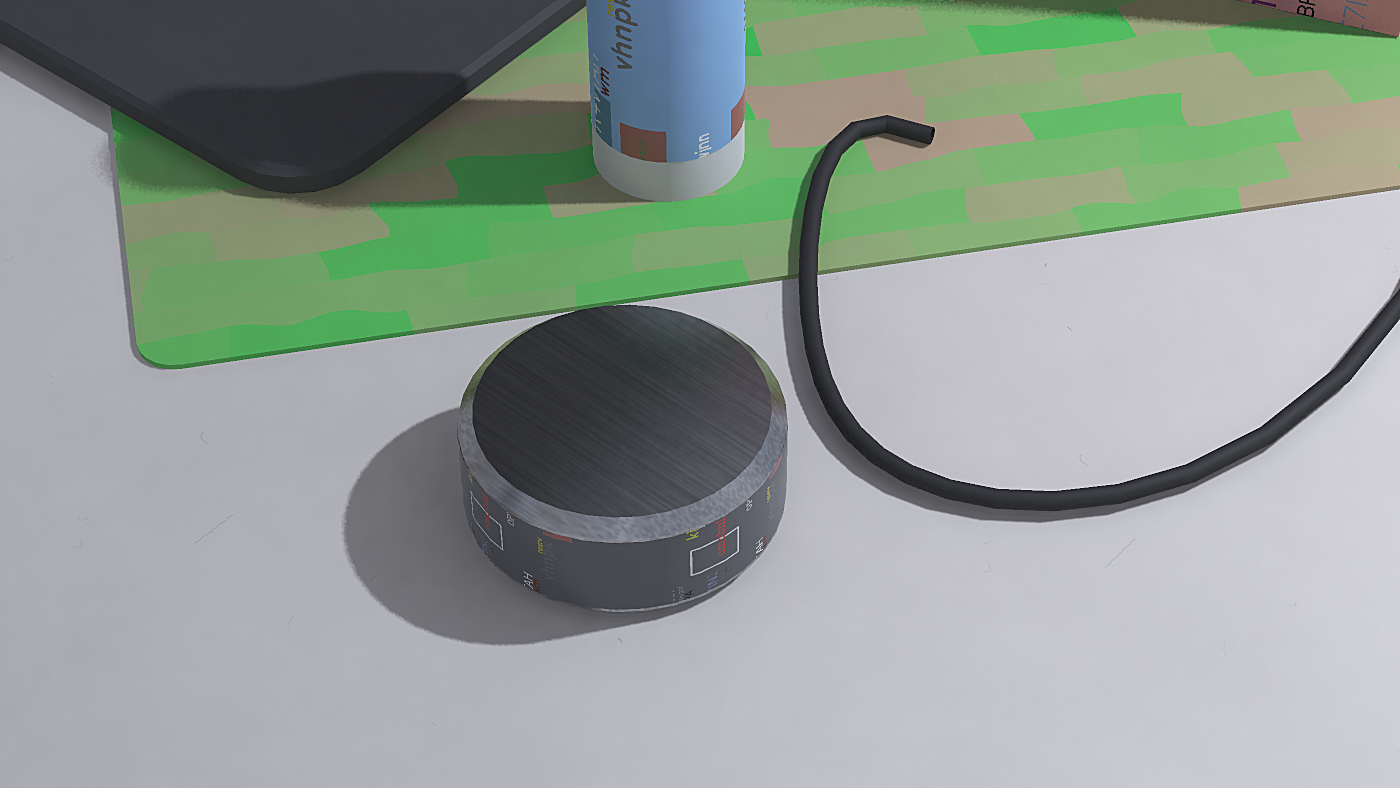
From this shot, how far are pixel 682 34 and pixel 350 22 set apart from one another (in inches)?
5.34

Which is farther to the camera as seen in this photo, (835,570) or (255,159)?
(255,159)

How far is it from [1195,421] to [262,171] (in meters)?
0.278

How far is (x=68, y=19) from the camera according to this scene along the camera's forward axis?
3.063 ft

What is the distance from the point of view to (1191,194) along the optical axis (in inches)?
34.93

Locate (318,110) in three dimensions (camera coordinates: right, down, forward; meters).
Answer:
(-0.113, -0.084, 0.902)

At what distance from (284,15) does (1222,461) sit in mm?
325

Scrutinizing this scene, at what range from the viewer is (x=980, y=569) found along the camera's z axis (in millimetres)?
786

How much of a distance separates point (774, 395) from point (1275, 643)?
0.465 ft

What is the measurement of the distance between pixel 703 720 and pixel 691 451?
6.8cm

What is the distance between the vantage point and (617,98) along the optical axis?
2.839 ft

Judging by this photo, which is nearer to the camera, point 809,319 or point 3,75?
point 809,319

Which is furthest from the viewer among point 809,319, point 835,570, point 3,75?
point 3,75

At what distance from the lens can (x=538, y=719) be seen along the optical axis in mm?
752

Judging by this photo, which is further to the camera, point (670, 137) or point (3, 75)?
point (3, 75)

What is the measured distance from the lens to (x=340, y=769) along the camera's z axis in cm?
74.2

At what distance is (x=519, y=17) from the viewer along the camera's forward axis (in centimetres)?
93.3

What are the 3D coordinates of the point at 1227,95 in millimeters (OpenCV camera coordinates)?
(160, -90, 919)

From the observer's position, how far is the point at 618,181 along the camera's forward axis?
0.888 m

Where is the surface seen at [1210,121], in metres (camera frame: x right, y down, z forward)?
(0.153, -0.082, 0.911)

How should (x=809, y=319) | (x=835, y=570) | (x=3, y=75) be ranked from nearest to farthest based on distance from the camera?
(x=835, y=570), (x=809, y=319), (x=3, y=75)

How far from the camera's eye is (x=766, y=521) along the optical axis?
779mm

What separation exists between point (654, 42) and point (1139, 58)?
0.171 metres
